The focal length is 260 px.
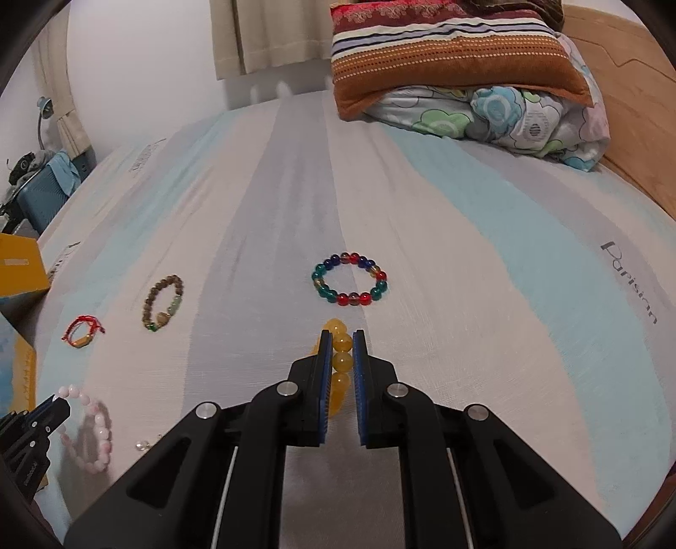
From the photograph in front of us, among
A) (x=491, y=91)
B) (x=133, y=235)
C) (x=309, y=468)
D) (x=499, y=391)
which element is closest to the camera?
(x=309, y=468)

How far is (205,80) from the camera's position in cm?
72.5

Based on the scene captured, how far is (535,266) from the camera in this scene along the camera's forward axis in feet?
0.73

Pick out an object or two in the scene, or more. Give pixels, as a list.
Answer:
- multicolored bracelet (350, 285)
- yellow bead bracelet (340, 359)

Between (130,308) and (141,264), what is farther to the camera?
(141,264)

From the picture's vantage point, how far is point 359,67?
490 mm

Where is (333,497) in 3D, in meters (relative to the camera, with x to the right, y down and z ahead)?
(-0.007, 0.133, 0.114)

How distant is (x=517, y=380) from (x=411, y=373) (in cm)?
8.4

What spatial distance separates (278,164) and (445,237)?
34.4 centimetres

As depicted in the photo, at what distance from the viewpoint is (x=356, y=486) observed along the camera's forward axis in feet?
0.39

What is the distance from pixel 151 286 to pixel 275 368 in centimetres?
19.3

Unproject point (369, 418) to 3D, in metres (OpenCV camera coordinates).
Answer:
(0.007, 0.041, 0.067)

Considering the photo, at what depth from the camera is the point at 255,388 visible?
0.545ft

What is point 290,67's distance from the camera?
2.547 ft

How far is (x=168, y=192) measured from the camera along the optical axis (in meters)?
0.44

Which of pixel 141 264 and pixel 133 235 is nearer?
pixel 141 264

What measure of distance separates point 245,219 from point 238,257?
0.08 m

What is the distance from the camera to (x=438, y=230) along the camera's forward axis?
0.900 ft
